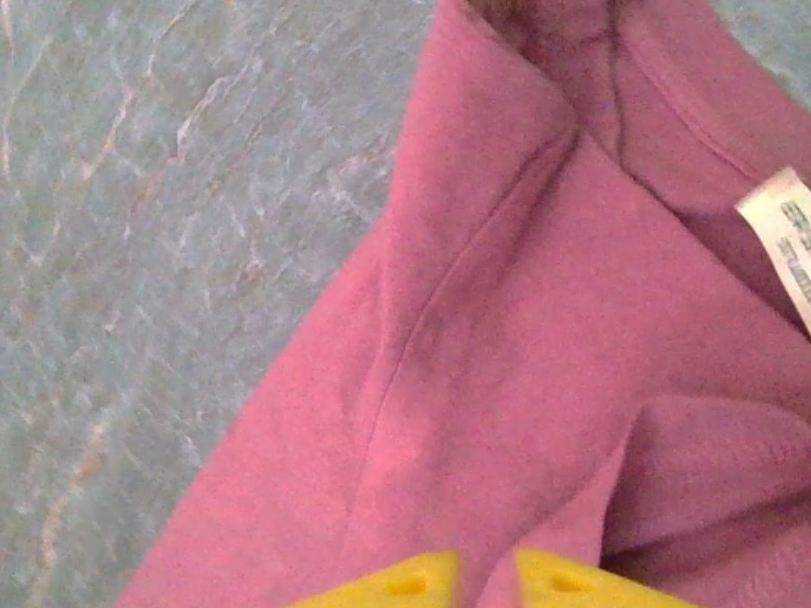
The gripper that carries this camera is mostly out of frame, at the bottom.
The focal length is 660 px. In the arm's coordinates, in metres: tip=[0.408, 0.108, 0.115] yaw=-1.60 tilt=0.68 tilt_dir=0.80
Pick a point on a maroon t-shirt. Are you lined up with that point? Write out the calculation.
Maroon t-shirt: pixel (558, 355)
Where the gripper would land, going straight down: (641, 477)
Gap right in the image ≈ -0.030 m
Gap up in the image ≈ 0.027 m
Image right, in the arm's axes = (cos(yaw), sin(yaw)) = (cos(-1.60), sin(-1.60)) = (-0.029, -1.000)
Image up, in the arm's axes = (-sin(yaw), cos(yaw)) = (1.000, -0.029)
Move = gap right * image right + gap up * image up = -0.030 * (-0.029, -1.000) + 0.027 * (1.000, -0.029) = (0.028, 0.029) m
Goal = tip + move = (0.408, 0.108) + (0.028, 0.029) = (0.436, 0.137) m
Length of the move = sqrt(0.028^2 + 0.029^2) = 0.040 m
Lined up (within 0.02 m)? 0.040 >= 0.02, so no
